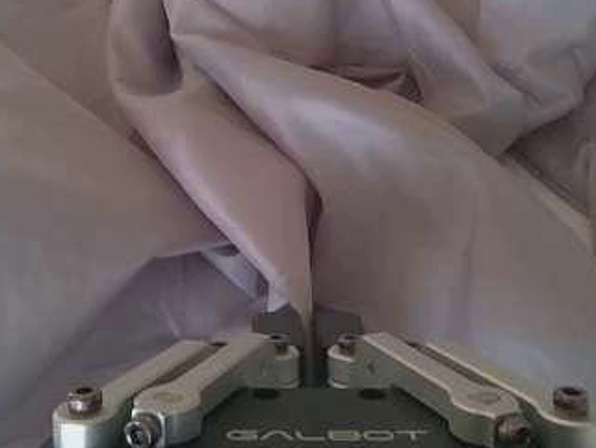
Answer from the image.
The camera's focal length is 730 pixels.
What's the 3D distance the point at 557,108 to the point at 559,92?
0.8cm
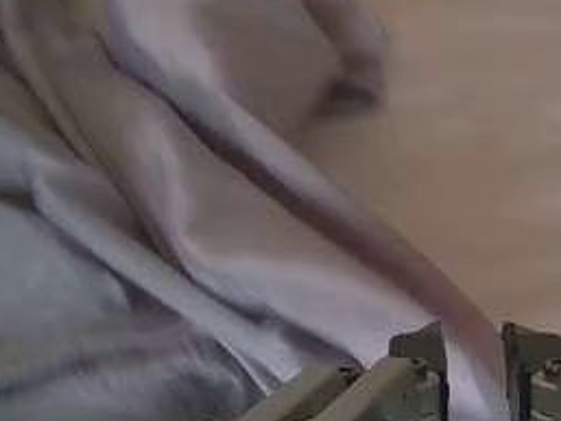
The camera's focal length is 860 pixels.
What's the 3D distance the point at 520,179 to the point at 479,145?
4.0cm
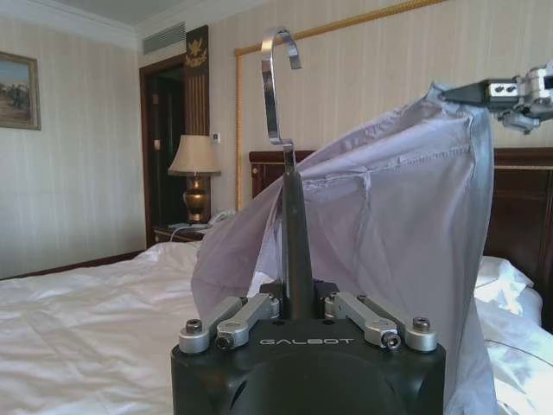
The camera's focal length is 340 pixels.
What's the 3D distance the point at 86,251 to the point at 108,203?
53.7cm
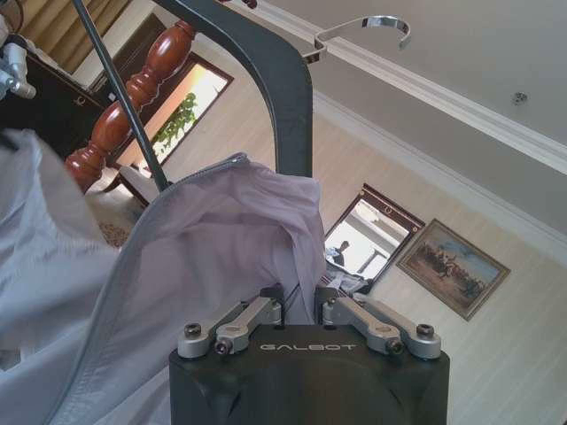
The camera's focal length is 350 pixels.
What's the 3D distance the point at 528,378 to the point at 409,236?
154.2cm
